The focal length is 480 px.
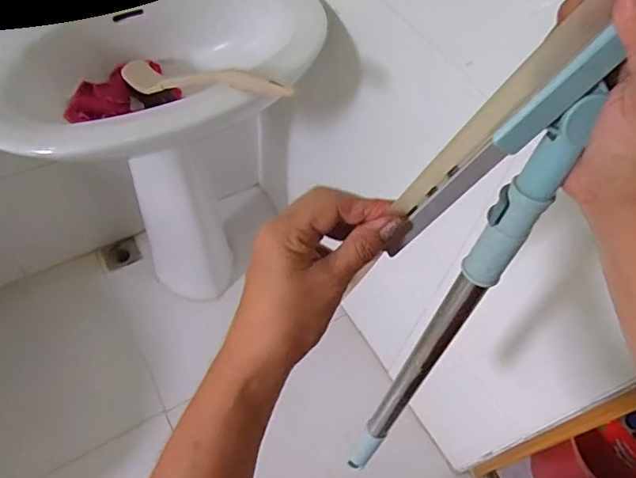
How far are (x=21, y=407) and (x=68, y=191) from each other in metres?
0.605

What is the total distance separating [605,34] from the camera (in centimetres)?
20.3

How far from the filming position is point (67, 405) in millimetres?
1347

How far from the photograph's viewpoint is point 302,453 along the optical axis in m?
1.171

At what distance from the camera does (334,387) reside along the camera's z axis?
1.270 m

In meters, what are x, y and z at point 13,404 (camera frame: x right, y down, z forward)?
(-0.820, 0.444, 1.302)

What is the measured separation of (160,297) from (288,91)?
3.341 feet

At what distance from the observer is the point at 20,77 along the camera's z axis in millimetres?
766

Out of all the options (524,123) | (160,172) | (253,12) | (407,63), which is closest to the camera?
(524,123)

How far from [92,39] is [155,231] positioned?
1.645 feet

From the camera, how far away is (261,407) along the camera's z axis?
258 mm

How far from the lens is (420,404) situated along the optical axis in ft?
4.053

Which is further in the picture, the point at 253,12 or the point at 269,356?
the point at 253,12

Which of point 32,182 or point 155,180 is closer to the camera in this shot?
point 155,180

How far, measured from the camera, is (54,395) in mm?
1351

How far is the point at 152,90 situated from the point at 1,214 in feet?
2.428

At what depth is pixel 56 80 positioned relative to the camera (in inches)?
32.78

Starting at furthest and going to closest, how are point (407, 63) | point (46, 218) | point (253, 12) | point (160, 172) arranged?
1. point (46, 218)
2. point (160, 172)
3. point (253, 12)
4. point (407, 63)

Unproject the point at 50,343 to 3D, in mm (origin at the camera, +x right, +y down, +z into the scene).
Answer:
(-774, 301, 1397)

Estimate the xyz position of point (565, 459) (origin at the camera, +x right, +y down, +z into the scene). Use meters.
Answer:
(0.612, 0.544, 1.193)

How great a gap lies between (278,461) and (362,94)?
2.818 ft

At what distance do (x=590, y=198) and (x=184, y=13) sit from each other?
33.99 inches

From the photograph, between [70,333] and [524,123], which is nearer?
[524,123]
